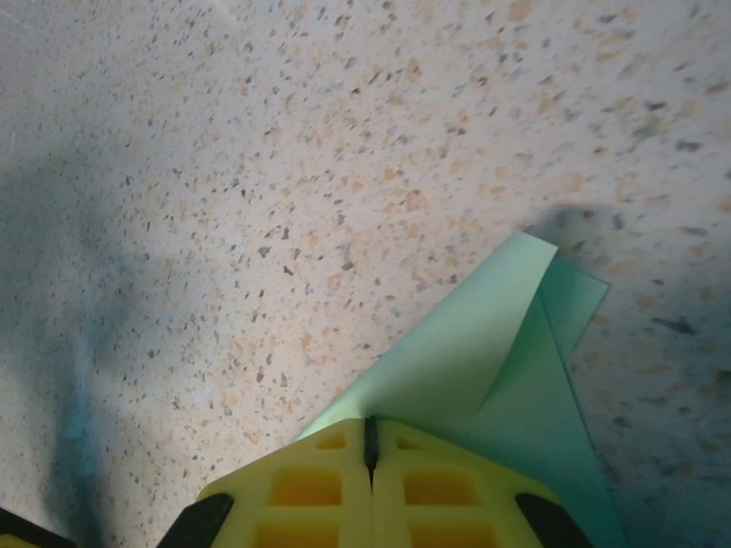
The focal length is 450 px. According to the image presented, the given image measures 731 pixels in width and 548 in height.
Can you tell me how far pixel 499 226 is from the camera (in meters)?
0.085

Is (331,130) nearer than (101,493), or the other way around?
(331,130)

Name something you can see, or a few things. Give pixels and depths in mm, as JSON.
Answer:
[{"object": "pale green paper", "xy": [504, 342], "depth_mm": 79}]

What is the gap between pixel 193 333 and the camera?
147mm

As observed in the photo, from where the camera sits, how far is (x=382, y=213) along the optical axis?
10.2cm

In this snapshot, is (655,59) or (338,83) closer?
(655,59)

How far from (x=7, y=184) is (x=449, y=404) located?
35.6cm

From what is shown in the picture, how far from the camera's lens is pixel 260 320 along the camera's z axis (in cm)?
12.6

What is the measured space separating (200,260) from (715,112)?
0.135 meters

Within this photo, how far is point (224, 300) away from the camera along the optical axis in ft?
0.452

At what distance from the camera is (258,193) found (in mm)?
131

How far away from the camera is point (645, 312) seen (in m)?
0.069

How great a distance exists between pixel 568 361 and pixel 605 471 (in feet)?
0.058

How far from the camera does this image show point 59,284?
9.04 inches

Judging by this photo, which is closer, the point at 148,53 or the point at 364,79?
the point at 364,79

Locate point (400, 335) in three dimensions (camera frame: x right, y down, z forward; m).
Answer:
(0.007, 0.013, 0.097)

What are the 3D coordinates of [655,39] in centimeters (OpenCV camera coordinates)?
(4.6, -3.7, 7.1)

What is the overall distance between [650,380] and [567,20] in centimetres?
6.3
